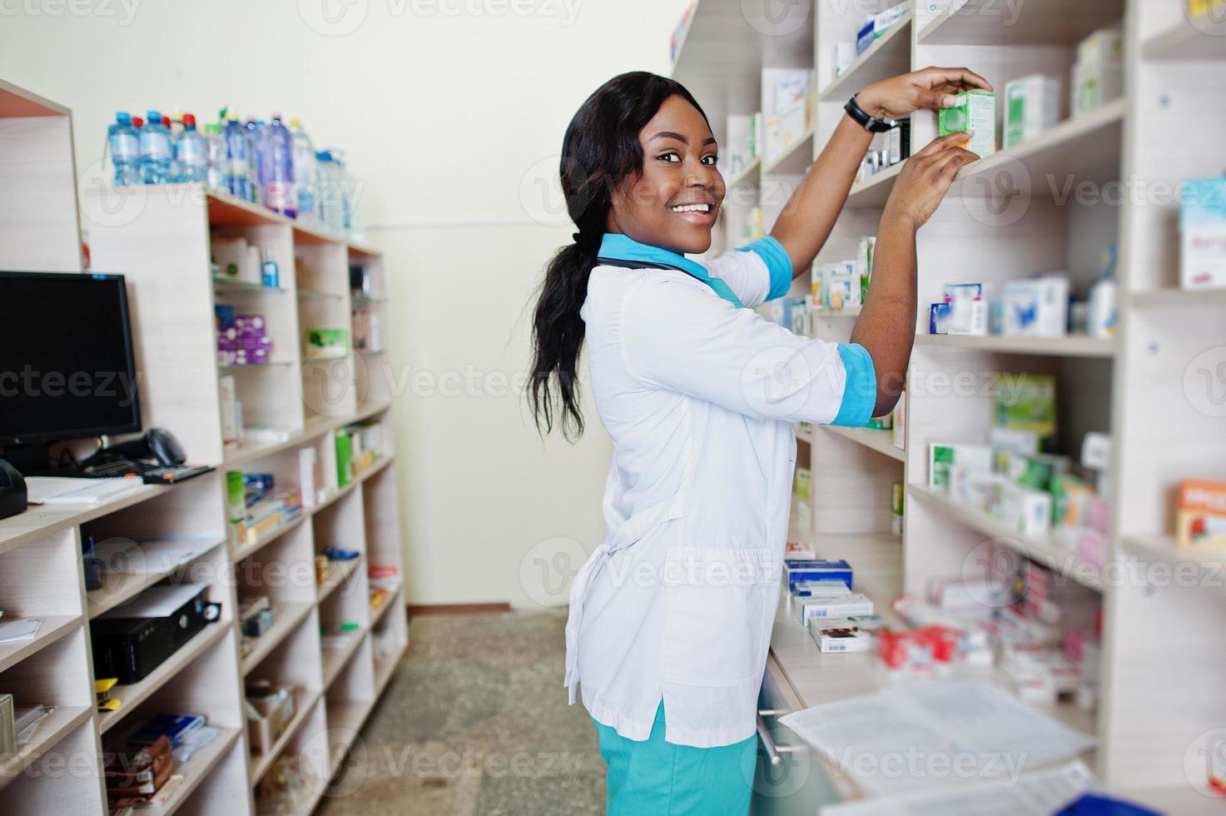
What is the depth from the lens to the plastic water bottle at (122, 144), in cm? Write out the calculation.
Edges: (121, 112), (125, 185)
Physical size across the view ≈ 21.4 cm
Size in pixels = √((125 − 121)² + (185 − 112)²) = 73 px
Focal length ≈ 770 px
Depth = focal length × physical size ÷ size in pixels = 770 × 21.4 ÷ 73 = 225.7 cm
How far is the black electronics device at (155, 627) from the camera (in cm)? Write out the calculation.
Edges: (94, 672), (219, 604)
Physical size across the view ≈ 34.8 cm
Size in pixels = √((219 − 94)² + (672 − 604)²) = 142 px
Depth = focal length × physical size ÷ size in pixels = 770 × 34.8 ÷ 142 = 188.7 cm
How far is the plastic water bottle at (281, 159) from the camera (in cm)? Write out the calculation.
Edges: (276, 114), (284, 215)
Physical size across the view ≈ 36.5 cm
Size in pixels = √((284 − 276)² + (215 − 114)²) = 101 px
Depth = focal length × physical size ÷ size in pixels = 770 × 36.5 ÷ 101 = 278.3 cm
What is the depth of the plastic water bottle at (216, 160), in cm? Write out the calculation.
Edges: (216, 122), (219, 189)
Physical size across the view ≈ 21.6 cm
Size in pixels = √((219 − 216)² + (189 − 122)²) = 67 px
Depth = focal length × physical size ÷ size in pixels = 770 × 21.6 ÷ 67 = 248.2 cm
